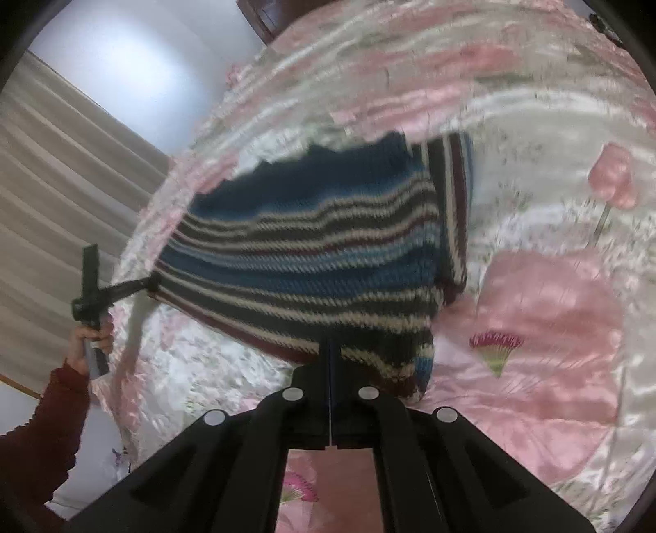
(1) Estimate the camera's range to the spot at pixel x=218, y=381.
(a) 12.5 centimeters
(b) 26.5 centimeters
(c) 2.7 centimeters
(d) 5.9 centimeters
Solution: (b) 26.5 centimeters
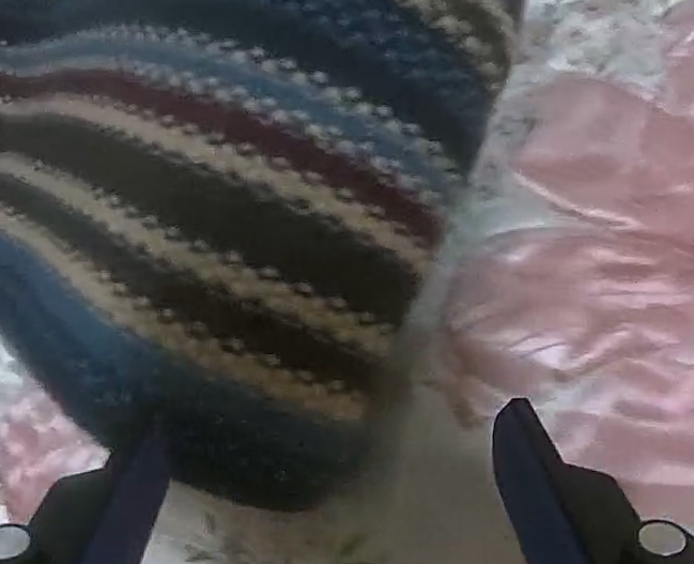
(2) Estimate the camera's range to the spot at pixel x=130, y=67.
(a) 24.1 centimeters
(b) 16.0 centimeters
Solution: (b) 16.0 centimeters
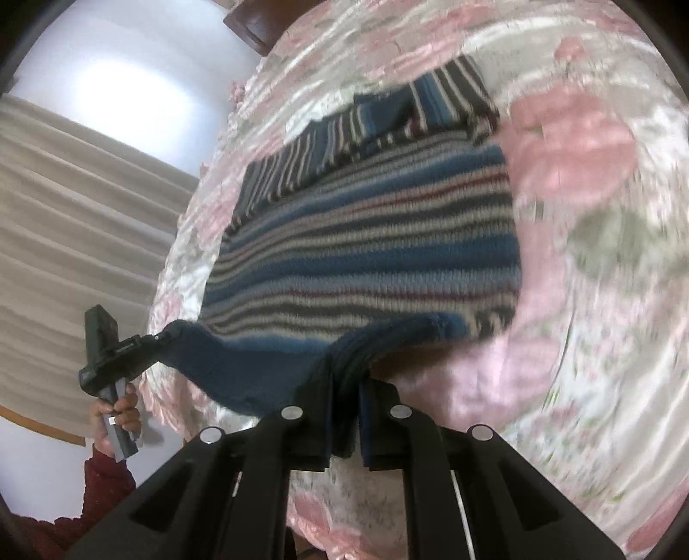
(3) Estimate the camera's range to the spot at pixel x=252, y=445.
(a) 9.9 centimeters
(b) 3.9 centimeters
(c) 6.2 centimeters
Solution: (c) 6.2 centimeters
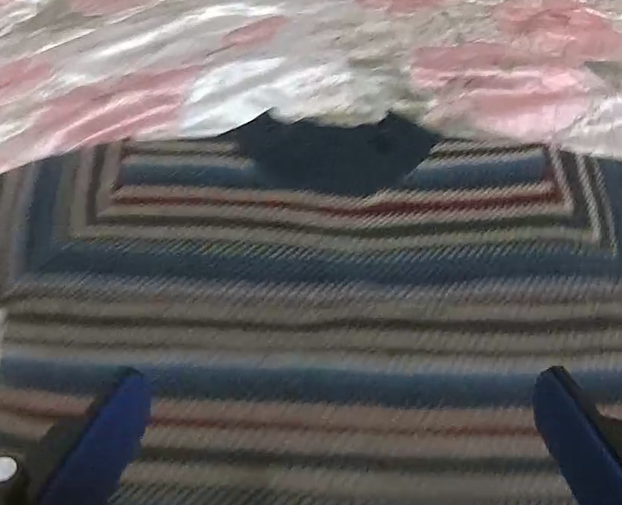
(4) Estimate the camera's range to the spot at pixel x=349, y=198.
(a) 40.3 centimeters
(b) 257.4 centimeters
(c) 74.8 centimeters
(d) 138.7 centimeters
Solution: (a) 40.3 centimeters
